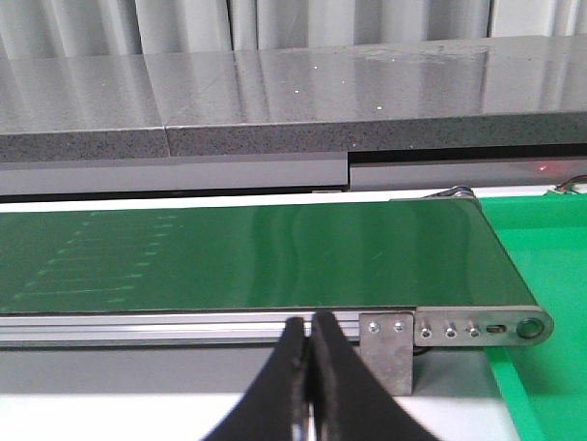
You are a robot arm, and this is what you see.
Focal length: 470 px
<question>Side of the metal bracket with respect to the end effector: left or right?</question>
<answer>right</answer>
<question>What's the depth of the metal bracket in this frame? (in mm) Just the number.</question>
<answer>299</answer>
